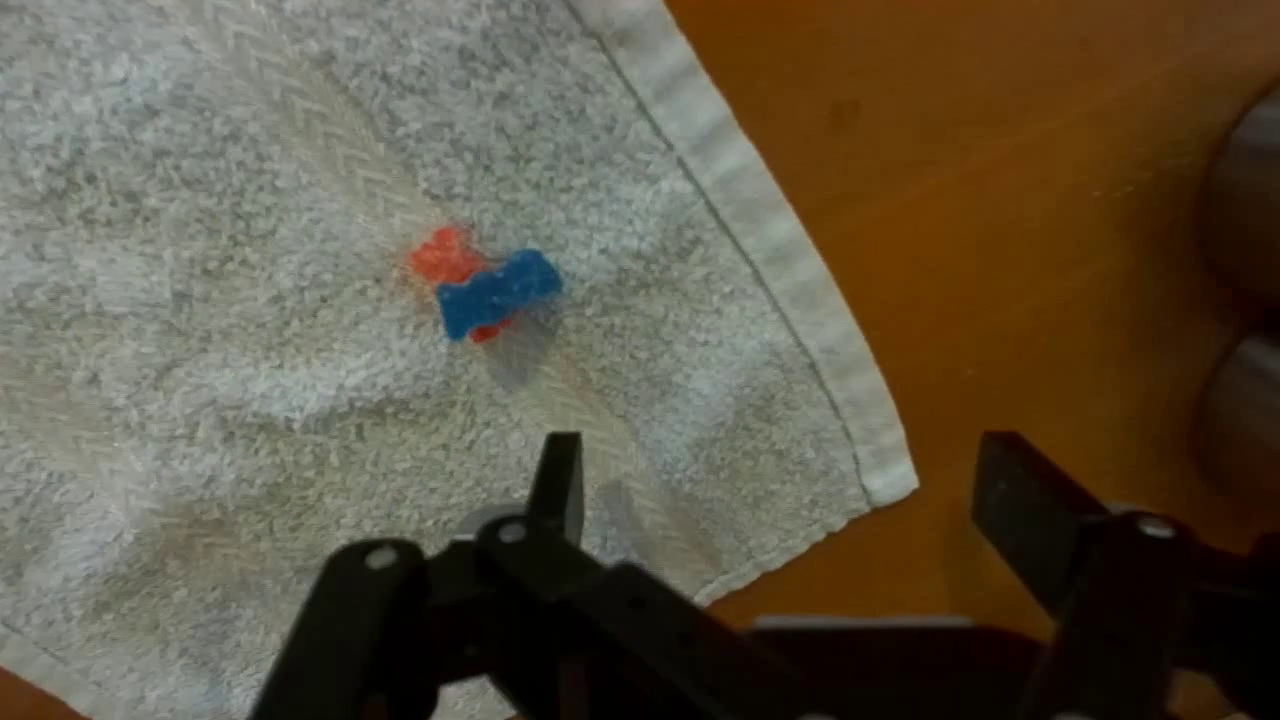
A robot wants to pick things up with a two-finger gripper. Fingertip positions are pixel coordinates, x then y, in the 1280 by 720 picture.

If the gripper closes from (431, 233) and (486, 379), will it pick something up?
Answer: Yes

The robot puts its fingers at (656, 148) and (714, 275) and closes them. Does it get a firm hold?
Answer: No

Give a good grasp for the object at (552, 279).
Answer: [[359, 210], [613, 369]]

